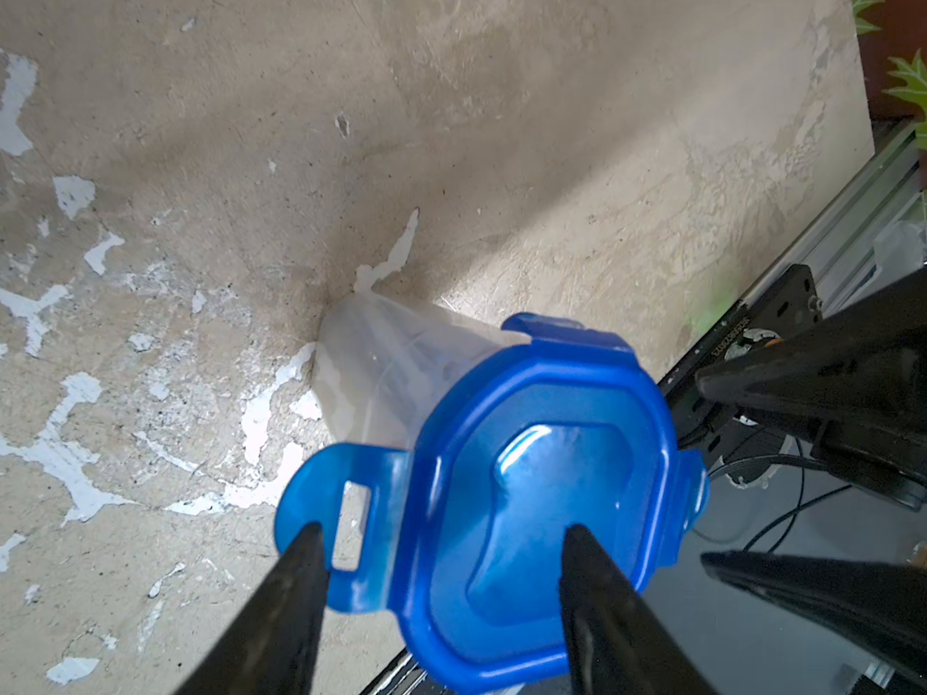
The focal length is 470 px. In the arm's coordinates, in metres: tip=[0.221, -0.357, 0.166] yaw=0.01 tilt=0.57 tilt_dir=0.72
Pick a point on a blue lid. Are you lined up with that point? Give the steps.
Blue lid: pixel (548, 439)
Going straight down, the gripper lands at: (431, 536)
Offset right in the image: about 0.030 m
Offset up in the image: about 0.014 m
Image right, in the arm's axes = (cos(yaw), sin(yaw)) = (cos(0.01), sin(0.01)) = (1.000, 0.010)
Image up, in the arm's axes = (-sin(yaw), cos(yaw)) = (-0.010, 1.000)
Move = offset right * image right + offset up * image up = 0.030 * (1.000, 0.010) + 0.014 * (-0.010, 1.000) = (0.030, 0.014) m
Target = tip + move = (0.221, -0.357) + (0.030, 0.014) = (0.251, -0.343) m
Distance to move = sqrt(0.030^2 + 0.014^2) = 0.033 m
Lined up (within 0.02 m)? 0.033 >= 0.02, so no
